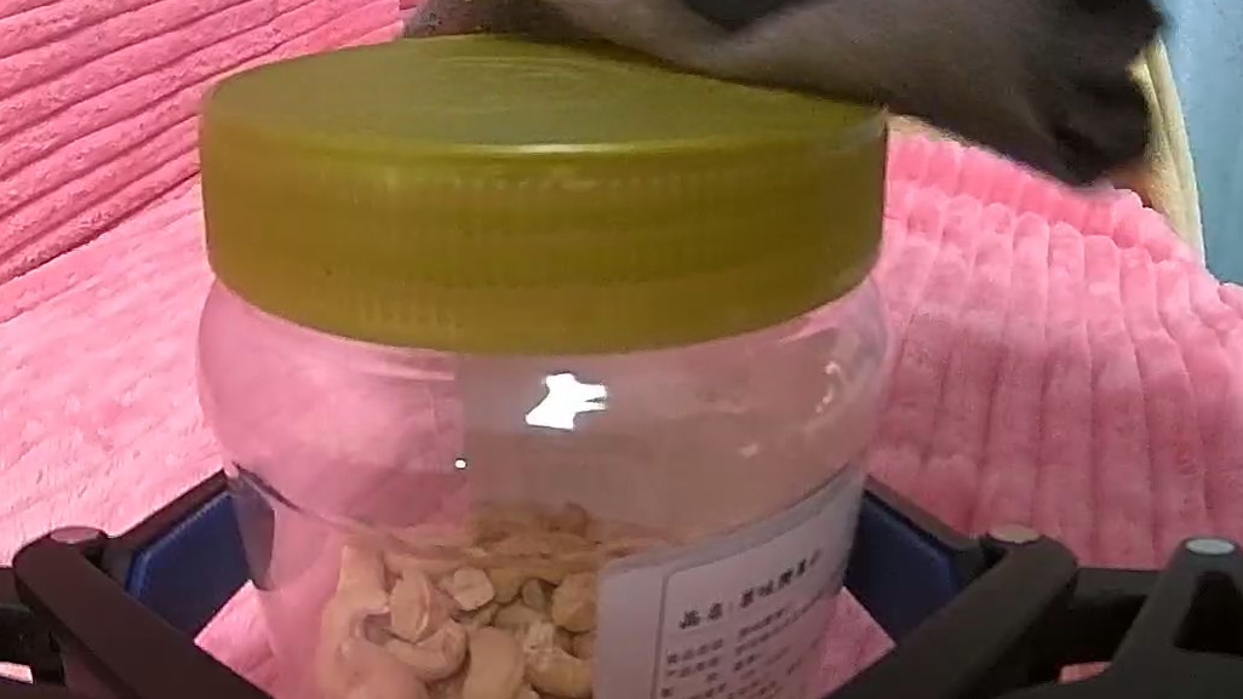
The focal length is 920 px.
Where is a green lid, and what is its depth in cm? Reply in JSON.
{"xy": [460, 190], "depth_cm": 8.3}
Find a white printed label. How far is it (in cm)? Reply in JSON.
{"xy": [709, 634], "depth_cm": 10.0}
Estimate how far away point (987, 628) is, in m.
0.076
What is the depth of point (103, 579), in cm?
8.6
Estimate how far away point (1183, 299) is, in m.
0.342
